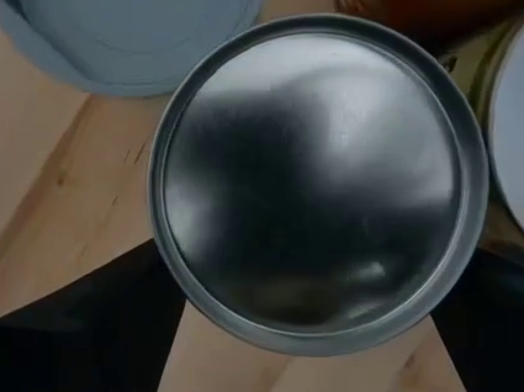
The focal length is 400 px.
Compared to 3cm, is the silver-topped can near (318, 181) wider?
Yes

I'd like the distance from the camera to the silver-topped can near (318, 181). Report lengths in cm.
8.3cm

